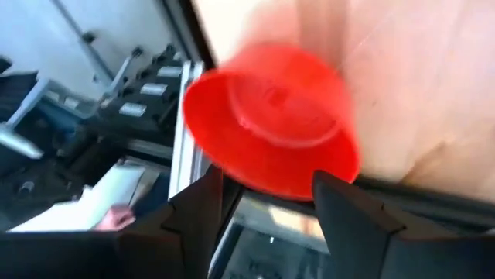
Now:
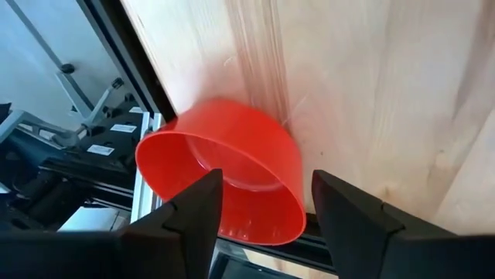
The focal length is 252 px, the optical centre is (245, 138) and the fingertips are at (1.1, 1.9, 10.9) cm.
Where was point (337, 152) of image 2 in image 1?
[392, 102]
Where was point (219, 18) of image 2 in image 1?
out of view
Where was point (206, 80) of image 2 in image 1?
[255, 22]
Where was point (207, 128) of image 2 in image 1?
[255, 72]
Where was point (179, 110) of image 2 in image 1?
[221, 57]
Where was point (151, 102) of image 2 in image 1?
[193, 50]
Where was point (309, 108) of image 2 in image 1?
[370, 50]
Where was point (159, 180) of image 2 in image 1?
[203, 132]
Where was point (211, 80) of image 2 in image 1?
[260, 22]
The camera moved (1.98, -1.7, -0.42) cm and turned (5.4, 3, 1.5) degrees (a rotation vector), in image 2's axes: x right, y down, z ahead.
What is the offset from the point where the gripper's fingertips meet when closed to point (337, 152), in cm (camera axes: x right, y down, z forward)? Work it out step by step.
Match in image 1: (392, 102)
Lens distortion: small
Without the rotation = (392, 102) rotated by (-5.4, -3, -1.5) degrees = (373, 123)
Parallax in x = 373 - 337 = 36 px
Pixels from centre = 373 - 245 = 128 px
Depth = (focal length · move right - pixels from centre · move ahead) / parallax = (252 · 1.98 - 128 · (-0.42)) / 36 = (498.96 - (-53.76)) / 36 = 552.72 / 36 = 15.4 cm
Right of the camera = (x - centre x) · depth / focal length = (337 - 245) · 15.4 / 252 = 5.6 cm
Down from the camera = (y - centre y) · depth / focal length = (152 - 138) · 15.4 / 252 = 0.9 cm
Offset = (right, down, depth) - fingertips = (5.6, 0.9, 15.4) - (1.1, 1.9, 10.9) = (4.5, -1.0, 4.5) cm
Between the fingers? no
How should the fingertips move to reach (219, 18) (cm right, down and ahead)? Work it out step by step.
Match in image 1: out of view, so can't triangulate
Estimated depth ≈ 12.1 cm
Right of the camera = (x - centre x) · depth / focal length = (219 - 245) · 12.1 / 252 = -1.2 cm
Down from the camera = (y - centre y) · depth / focal length = (18 - 138) · 12.1 / 252 = -5.8 cm
Offset = (right, down, depth) - fingertips = (-1.2, -5.8, 12.1) - (1.1, 1.9, 10.9) = (-2.3, -7.7, 1.2) cm
Between the fingers? no
